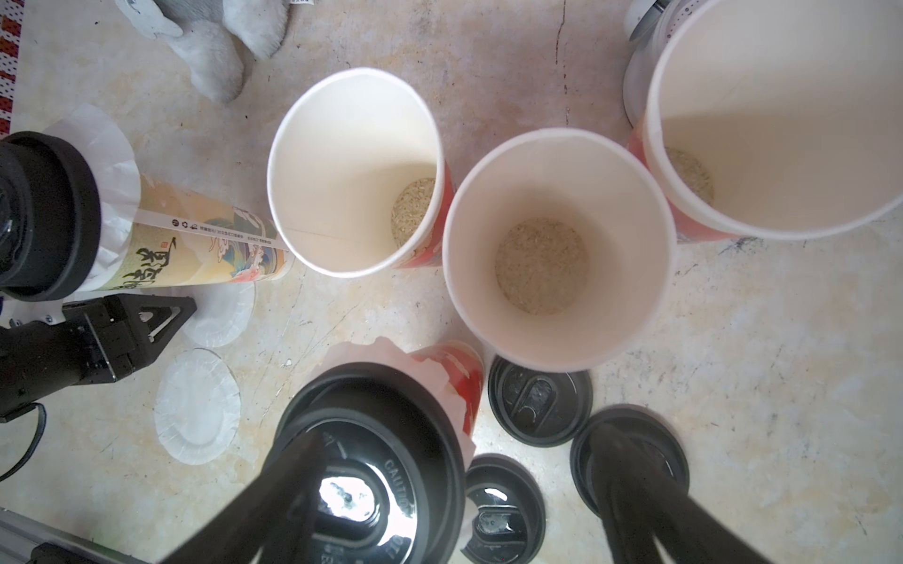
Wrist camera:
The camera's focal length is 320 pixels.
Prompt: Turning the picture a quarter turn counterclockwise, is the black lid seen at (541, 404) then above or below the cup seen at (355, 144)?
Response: above

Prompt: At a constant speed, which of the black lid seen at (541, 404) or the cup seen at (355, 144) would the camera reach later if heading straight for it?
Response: the black lid

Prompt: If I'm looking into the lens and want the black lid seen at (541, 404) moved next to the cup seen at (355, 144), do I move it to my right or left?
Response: right

